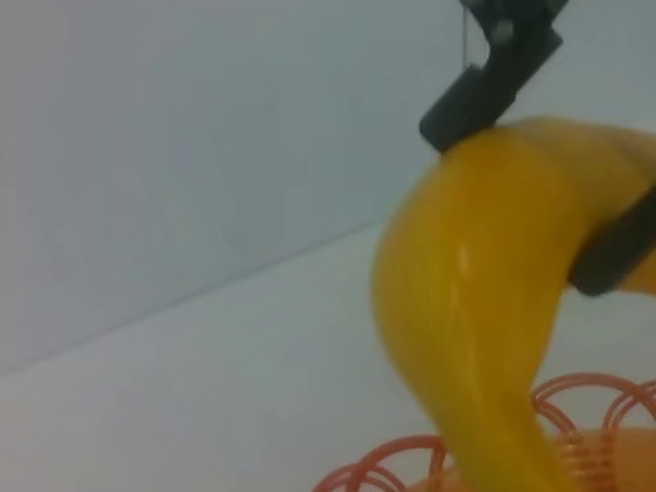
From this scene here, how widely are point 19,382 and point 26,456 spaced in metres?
0.06

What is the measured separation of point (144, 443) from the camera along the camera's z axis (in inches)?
16.30

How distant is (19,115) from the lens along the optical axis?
17.50 inches

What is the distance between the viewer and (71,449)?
0.41 metres

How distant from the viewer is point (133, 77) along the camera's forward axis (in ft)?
1.57

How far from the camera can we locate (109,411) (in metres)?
0.44

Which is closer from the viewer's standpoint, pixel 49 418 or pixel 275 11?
pixel 49 418

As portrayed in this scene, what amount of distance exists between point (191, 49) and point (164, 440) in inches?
7.09

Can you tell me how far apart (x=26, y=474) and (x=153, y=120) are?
0.552 feet

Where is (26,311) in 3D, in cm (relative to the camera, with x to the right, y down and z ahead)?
(-12.7, 2.7, 47.1)

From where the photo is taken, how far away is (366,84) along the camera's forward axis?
1.935ft

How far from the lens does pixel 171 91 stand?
1.627 feet

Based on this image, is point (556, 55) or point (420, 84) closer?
point (420, 84)

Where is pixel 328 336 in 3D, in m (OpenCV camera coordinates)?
(0.000, 0.040, 0.492)

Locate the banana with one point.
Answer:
(547,307)

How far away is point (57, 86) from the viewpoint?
45.3 cm

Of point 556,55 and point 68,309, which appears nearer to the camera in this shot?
point 68,309

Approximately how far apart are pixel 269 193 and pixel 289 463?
0.634ft
